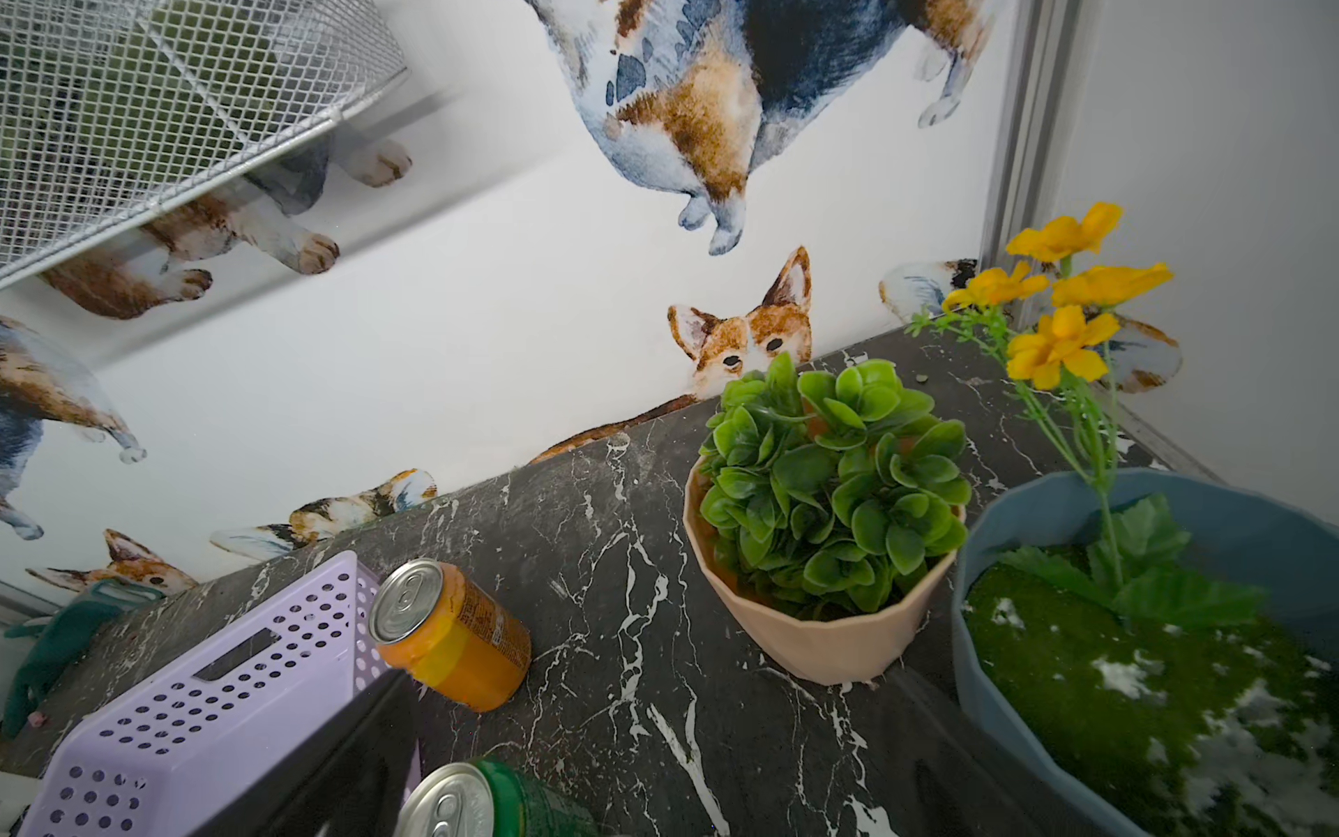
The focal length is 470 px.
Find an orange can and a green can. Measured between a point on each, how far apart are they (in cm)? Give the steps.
Orange can: at (439, 629), depth ≈ 29.5 cm
Green can: at (471, 800), depth ≈ 21.5 cm
Offset in the image plane ≈ 6.5 cm
Depth offset = 29.5 − 21.5 = 8.0 cm
Straight-line distance = √(offset in the image plane² + depth offset²) = √(6.5² + 8.0²) = 10.3 cm
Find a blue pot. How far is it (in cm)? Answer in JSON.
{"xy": [1053, 521], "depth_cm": 22.2}
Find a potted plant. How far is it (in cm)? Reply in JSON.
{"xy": [830, 492], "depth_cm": 21.6}
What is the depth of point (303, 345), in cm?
44.8
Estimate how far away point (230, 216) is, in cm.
37.3
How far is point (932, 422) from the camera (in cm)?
22.0
